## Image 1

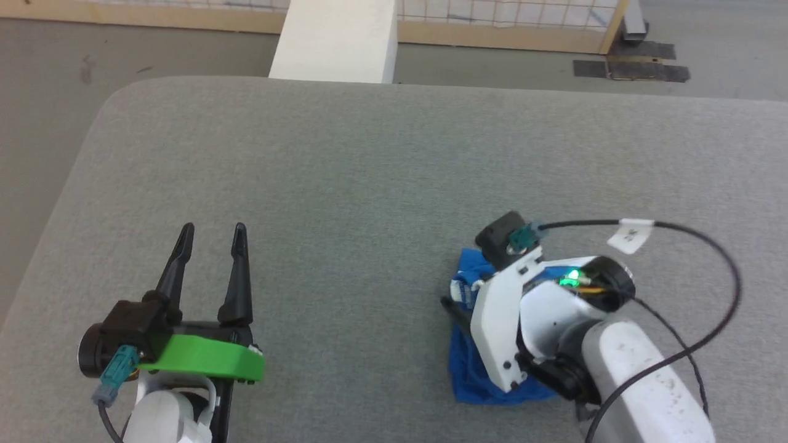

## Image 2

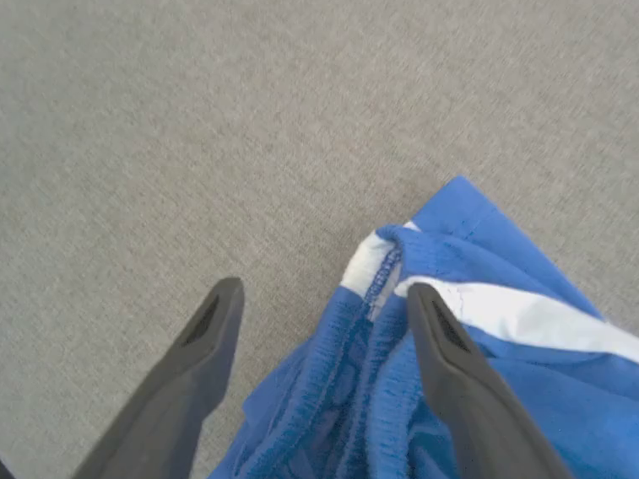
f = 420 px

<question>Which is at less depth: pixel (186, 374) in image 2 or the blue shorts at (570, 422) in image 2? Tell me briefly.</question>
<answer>Pixel (186, 374) in image 2, by the look of it.</answer>
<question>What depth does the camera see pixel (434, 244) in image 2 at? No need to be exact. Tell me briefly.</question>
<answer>Around 16 cm.</answer>
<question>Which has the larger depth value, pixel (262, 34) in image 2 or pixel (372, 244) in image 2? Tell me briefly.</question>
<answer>Pixel (262, 34) in image 2 lies farther out.</answer>
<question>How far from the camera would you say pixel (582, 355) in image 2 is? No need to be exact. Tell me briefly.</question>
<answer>Close to 15 cm.</answer>
